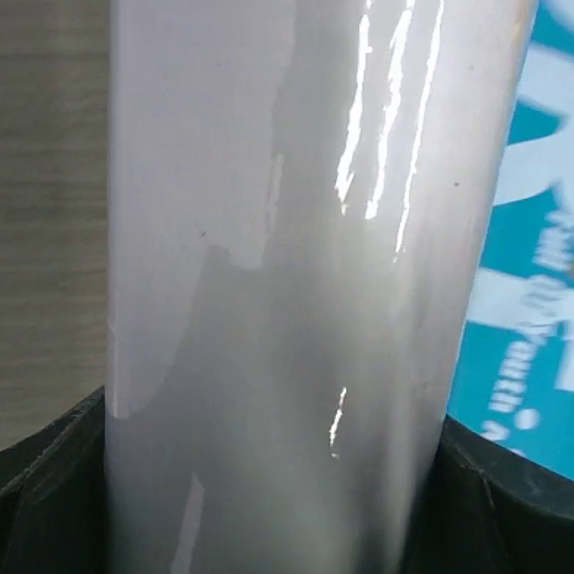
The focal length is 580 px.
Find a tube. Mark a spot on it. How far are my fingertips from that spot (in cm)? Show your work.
Where the fingertips would meet: at (258, 400), depth ≈ 14.9 cm
Tube: at (310, 123), depth ≈ 7.0 cm
Ahead = object depth - fingertip depth = 7.0 - 14.9 = -7.9 cm
Right of the fingertips ≈ 0.8 cm
Down from the fingertips ≈ -4.4 cm
Distance = sqrt(ahead^2 + right^2 + down^2) = sqrt((-7.9)^2 + 0.8^2 + (-4.4)^2) = 9.1 cm
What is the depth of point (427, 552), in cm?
10.8
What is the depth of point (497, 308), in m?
0.302
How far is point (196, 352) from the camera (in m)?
0.080
